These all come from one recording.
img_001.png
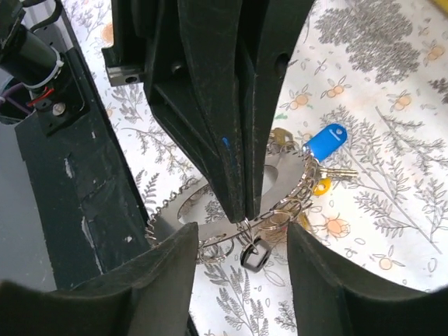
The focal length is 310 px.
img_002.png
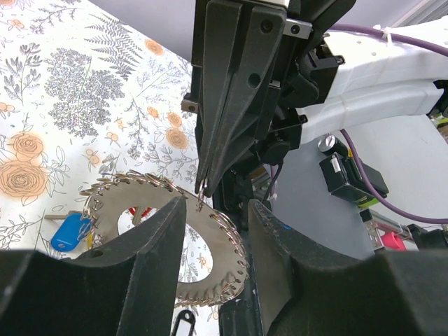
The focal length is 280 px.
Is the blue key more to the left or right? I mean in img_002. Left
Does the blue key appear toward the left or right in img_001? Right
